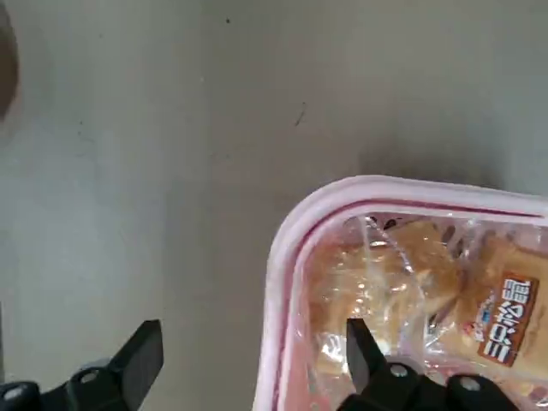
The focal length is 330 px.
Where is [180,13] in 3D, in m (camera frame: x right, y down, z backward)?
(-0.079, -0.163, -0.276)

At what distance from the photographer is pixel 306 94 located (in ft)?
0.94

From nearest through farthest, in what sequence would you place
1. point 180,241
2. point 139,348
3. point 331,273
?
1. point 139,348
2. point 331,273
3. point 180,241

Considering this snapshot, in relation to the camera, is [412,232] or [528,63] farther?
[528,63]

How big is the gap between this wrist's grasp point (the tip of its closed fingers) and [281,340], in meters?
0.02

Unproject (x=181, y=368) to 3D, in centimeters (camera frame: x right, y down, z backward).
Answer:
(-9.4, 16.3, -33.2)

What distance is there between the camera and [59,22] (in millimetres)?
279

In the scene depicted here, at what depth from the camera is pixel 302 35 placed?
277 millimetres

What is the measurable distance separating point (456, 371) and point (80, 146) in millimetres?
366

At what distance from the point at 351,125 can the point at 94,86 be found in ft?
0.74

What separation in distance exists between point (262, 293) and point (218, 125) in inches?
6.33

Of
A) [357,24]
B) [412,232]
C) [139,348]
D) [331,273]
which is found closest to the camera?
[139,348]

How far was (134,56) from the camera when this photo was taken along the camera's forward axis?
0.28 metres

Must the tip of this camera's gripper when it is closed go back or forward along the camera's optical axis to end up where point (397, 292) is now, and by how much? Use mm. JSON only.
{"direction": "forward", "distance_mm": 78}

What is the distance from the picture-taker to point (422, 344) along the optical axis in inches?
10.06

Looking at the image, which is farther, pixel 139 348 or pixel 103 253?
pixel 103 253

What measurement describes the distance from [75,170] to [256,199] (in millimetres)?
167

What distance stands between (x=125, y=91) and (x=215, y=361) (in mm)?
269

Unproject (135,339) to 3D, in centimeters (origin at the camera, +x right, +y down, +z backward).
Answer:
(-5.2, 4.9, -12.3)

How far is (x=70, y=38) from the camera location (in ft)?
0.92

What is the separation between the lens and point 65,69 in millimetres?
285

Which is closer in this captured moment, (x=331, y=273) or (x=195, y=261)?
(x=331, y=273)

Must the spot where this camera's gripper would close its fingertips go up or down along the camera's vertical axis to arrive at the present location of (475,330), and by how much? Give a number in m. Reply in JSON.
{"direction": "down", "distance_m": 0.026}

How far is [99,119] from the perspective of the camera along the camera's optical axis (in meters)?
0.29

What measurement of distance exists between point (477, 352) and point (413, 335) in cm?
4.3

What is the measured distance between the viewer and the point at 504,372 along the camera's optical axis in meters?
0.21

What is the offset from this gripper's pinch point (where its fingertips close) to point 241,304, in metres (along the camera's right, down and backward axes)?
(-0.024, 0.039, -0.164)
